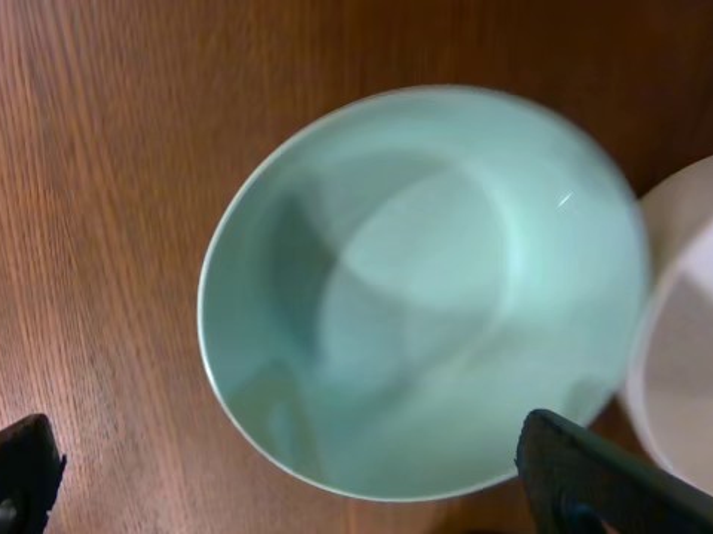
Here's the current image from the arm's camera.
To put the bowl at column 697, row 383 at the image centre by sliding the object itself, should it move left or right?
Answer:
Left
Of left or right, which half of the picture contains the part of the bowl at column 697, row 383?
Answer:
Right
